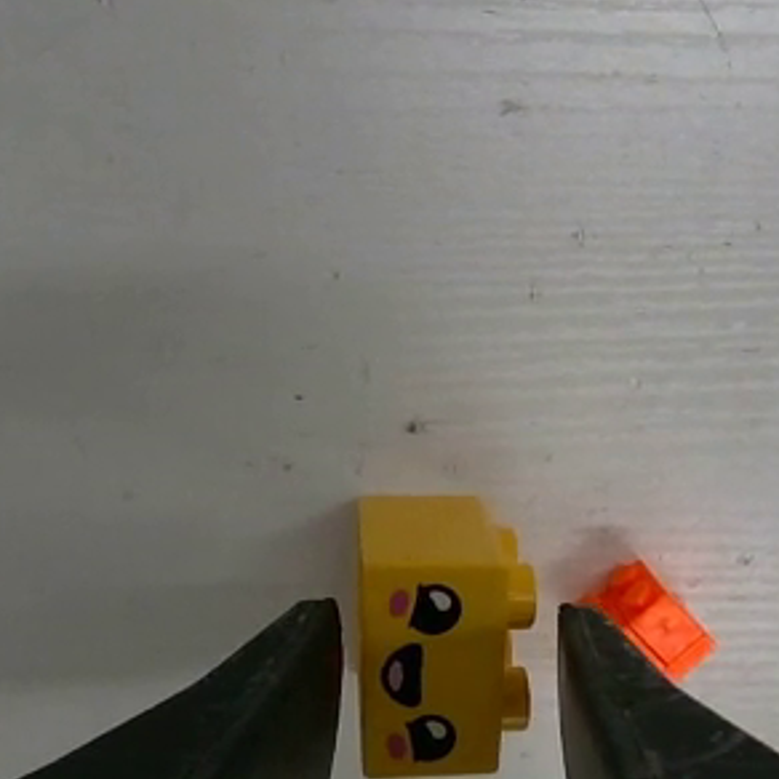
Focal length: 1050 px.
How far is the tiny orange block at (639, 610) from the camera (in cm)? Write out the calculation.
Real size ≈ 1.9 cm
Edge pixels: (609, 580), (696, 666)
Size in the image = √((696 - 609)² + (666 - 580)²) = 122 px
Depth = focal length × real size / size in the image = 1050 × 1.9 / 122 = 16.4 cm
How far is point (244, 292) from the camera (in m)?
0.152
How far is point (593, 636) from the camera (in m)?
0.125
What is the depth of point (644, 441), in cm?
16.6
